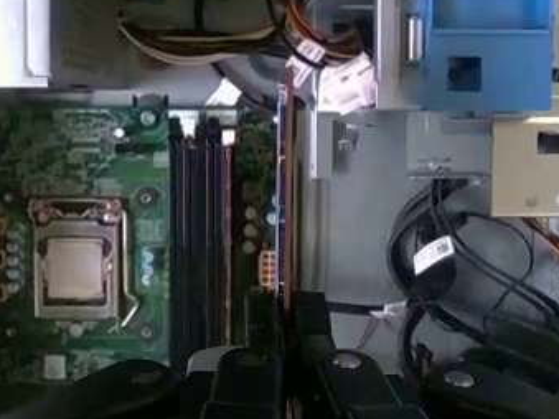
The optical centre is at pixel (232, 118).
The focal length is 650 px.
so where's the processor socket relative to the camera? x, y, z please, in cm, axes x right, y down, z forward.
(-8.3, 6.3, 35.3)
